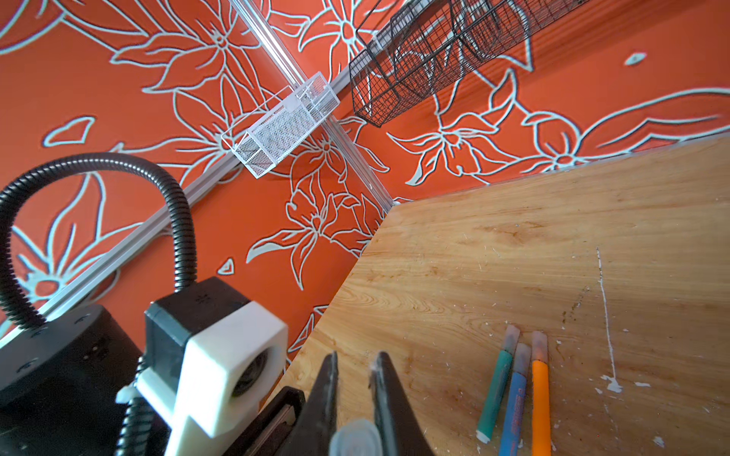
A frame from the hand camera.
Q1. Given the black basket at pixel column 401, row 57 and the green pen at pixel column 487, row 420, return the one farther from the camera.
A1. The more distant is the black basket.

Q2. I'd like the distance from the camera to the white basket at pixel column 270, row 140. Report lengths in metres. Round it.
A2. 0.54 metres from the camera.

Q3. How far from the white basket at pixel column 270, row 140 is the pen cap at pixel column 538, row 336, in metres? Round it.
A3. About 0.55 metres apart.

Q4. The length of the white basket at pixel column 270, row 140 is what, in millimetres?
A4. 276 millimetres end to end.

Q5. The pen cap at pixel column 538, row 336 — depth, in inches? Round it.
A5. It's 12 inches away.

